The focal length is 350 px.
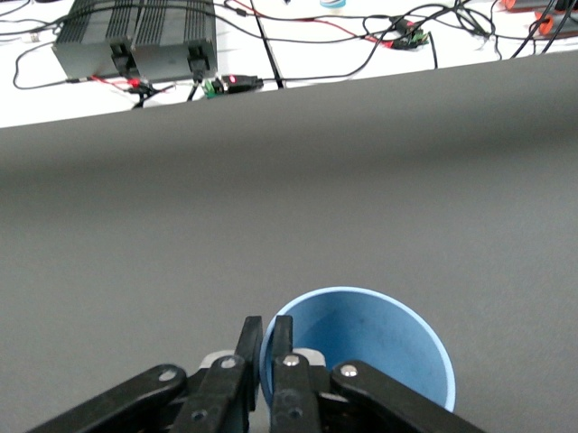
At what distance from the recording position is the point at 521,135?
16.76 inches

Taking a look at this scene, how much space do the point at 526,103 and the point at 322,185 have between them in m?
0.317

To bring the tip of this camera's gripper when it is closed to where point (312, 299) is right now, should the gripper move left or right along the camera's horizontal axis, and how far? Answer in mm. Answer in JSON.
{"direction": "right", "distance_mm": 21}

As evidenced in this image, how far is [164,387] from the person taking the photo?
0.346 feet

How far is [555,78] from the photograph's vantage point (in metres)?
0.502

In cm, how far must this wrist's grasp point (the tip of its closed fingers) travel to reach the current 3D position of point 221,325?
13.7

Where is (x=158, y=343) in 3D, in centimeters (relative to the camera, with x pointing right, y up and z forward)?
(-10.8, -10.0, 28.2)

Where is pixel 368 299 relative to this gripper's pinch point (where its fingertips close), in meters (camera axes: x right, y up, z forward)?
(0.048, 0.024, 0.006)

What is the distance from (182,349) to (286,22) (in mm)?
617

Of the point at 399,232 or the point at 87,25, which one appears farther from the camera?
the point at 87,25

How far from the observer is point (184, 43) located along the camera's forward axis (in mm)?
507

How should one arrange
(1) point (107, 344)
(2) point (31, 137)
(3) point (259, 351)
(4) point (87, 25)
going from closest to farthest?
(3) point (259, 351), (1) point (107, 344), (2) point (31, 137), (4) point (87, 25)

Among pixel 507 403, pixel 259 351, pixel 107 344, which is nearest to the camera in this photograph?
pixel 259 351

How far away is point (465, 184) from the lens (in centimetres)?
37.9

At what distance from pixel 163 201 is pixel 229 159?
9.2cm

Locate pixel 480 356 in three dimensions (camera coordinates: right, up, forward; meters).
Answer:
(0.146, -0.106, 0.268)

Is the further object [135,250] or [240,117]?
[240,117]

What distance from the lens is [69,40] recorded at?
520 mm

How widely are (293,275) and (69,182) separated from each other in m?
0.286

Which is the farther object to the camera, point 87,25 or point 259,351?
point 87,25

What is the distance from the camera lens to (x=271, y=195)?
378mm

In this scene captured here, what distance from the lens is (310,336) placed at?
0.588 ft

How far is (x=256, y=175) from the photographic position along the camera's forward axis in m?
0.398

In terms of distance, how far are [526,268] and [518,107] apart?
25.9 centimetres

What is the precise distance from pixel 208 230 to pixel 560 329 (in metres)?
0.318

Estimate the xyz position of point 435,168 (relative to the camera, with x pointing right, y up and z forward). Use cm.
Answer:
(16.3, 5.9, 39.6)

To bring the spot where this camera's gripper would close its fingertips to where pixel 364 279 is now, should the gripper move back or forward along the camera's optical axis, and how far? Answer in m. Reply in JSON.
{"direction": "forward", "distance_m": 0.148}
